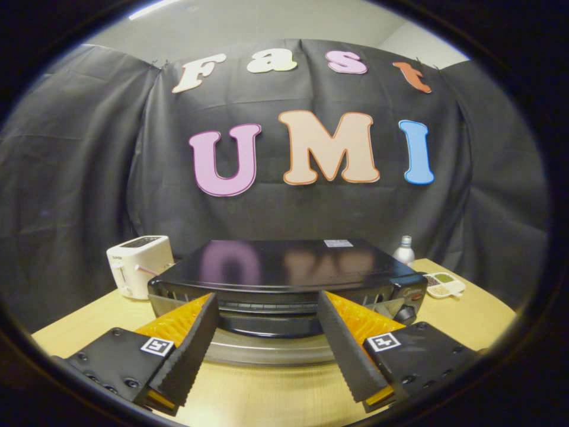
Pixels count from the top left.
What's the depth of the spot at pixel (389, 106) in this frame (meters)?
0.594 m
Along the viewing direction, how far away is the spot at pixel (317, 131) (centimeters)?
61.0 cm
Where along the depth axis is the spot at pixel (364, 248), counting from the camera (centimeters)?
30.5 cm
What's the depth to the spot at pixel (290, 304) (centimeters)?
17.1 cm
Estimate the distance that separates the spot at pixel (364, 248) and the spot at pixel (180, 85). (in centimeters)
106.3 cm
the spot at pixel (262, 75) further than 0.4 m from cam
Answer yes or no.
Yes
